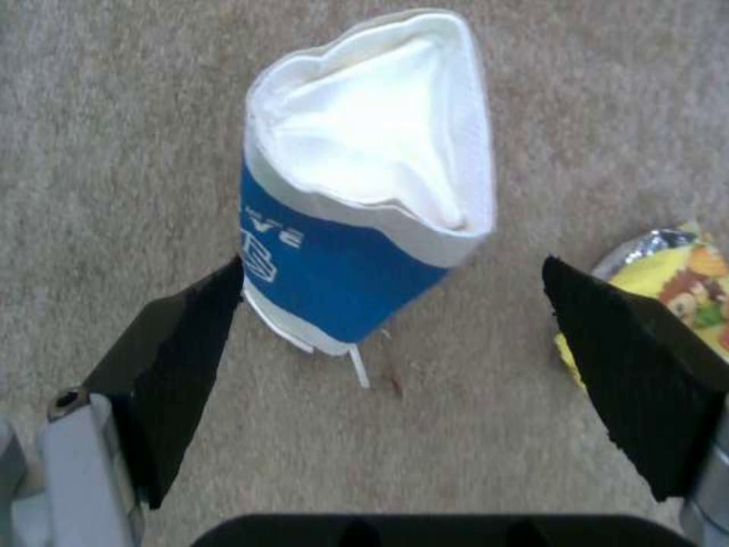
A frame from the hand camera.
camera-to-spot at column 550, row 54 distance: 0.195m
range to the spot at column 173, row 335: 0.083m
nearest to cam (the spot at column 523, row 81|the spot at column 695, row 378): the spot at column 695, row 378
